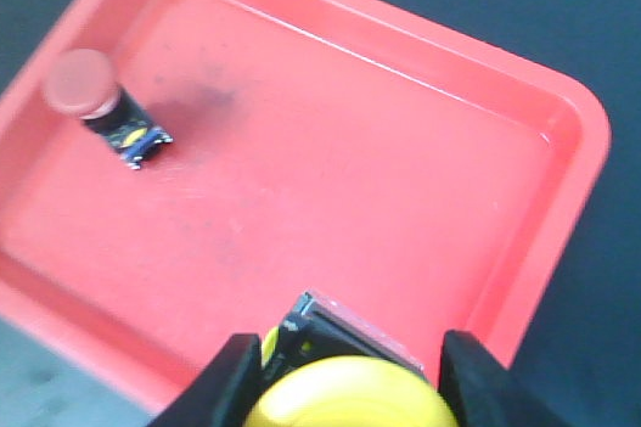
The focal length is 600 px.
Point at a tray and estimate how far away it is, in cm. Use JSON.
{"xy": [369, 156], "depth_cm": 37.0}
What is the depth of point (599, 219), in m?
0.348
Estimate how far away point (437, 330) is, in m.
0.335
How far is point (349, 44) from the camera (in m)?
0.388
